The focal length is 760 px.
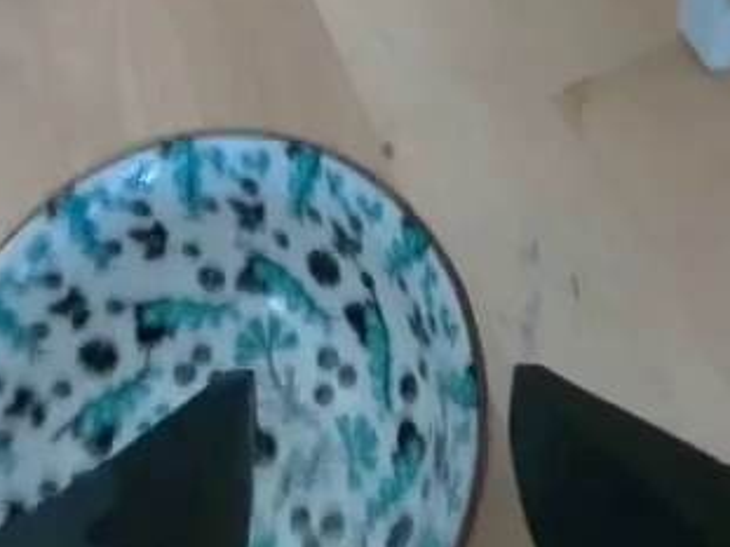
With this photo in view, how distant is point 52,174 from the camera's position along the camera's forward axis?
243 millimetres

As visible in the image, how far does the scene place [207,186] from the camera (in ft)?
0.55

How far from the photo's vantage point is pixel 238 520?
0.290 feet

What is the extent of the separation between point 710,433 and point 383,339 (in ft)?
0.24

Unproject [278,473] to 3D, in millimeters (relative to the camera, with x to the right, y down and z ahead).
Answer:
(-21, 47, 178)

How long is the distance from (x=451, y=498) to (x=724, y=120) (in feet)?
0.41

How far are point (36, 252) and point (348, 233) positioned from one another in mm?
72

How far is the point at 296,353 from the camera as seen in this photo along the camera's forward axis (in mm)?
185

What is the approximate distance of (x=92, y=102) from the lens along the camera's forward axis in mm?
250

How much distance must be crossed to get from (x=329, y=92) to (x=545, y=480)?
15.7cm

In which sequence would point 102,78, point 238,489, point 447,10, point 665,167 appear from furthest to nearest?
point 102,78
point 447,10
point 665,167
point 238,489

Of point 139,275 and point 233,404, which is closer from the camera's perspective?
point 233,404

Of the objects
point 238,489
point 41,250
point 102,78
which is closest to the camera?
point 238,489

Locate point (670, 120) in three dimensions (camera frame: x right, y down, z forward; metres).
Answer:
(0.076, -0.038, 0.196)

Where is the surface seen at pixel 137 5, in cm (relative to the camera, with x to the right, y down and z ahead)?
(-8.0, -9.4, 26.1)

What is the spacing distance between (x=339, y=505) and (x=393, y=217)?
0.07 metres

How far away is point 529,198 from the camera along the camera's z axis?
0.20 metres

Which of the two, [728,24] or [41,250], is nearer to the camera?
[41,250]

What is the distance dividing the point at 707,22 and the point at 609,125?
3.2 cm

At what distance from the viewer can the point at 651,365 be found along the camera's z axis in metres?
0.18

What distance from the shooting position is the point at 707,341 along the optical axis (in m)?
0.17

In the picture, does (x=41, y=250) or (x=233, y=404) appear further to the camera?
(x=41, y=250)

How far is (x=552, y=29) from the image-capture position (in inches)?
8.41
